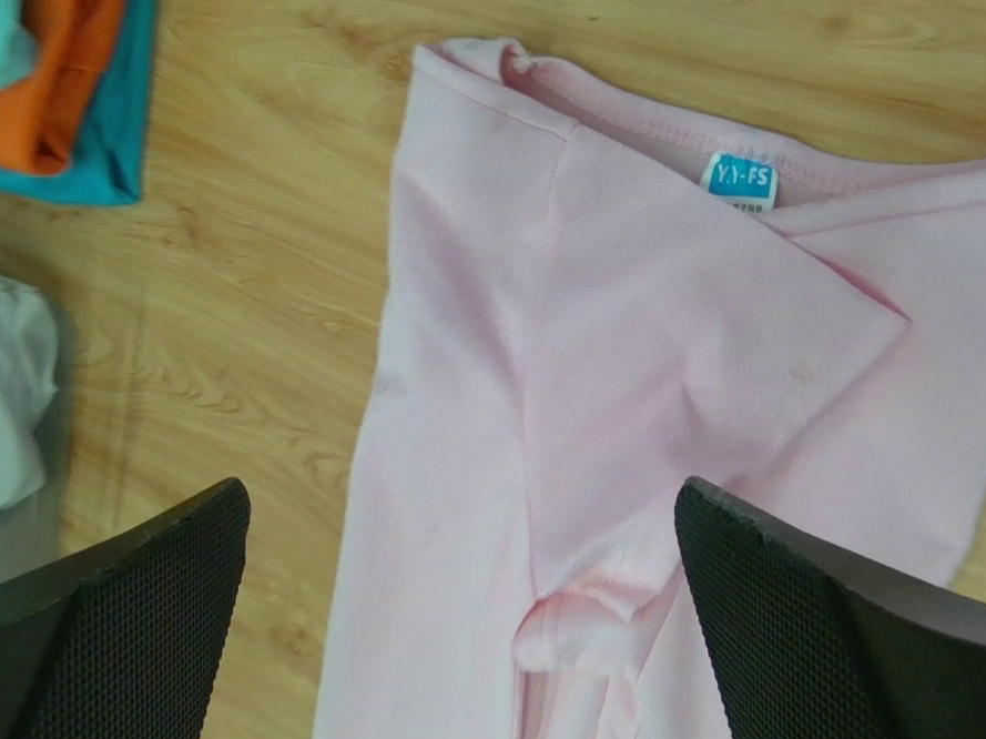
in terms of distance from the camera, is the small blue label farther or closer than the blue t-shirt near (102, 159)?
A. farther B. closer
=> B
Assuming the camera doesn't move, which way should the small blue label be pushed sideways so it sits in the horizontal centre of the image?
A. left B. right
=> A
Can you tell if your hand is to the left of the blue t-shirt near (102, 159)?
A. Yes B. No
=> B
